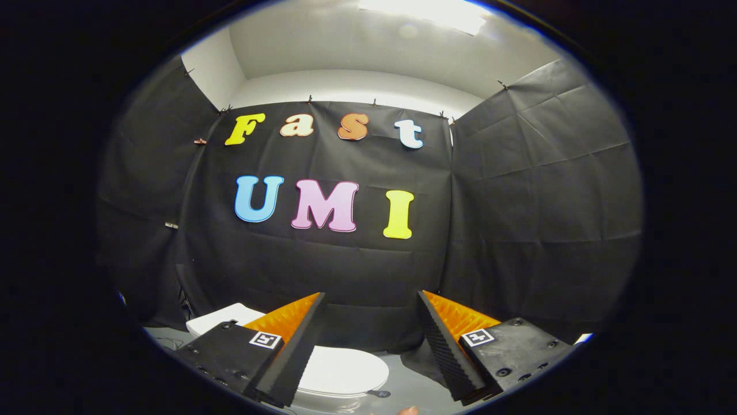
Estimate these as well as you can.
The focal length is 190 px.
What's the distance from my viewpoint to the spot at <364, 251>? Approx. 98.2cm.
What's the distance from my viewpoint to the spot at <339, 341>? Approx. 87.8cm.
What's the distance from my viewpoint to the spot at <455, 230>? Approx. 101.1cm.
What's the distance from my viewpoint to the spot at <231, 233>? Approx. 87.2cm.
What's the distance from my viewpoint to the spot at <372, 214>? Approx. 101.5cm.
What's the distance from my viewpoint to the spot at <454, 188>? Approx. 109.3cm.
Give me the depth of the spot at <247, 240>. Approx. 89.0cm.
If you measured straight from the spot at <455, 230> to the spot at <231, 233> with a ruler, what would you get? Approx. 135.4cm.
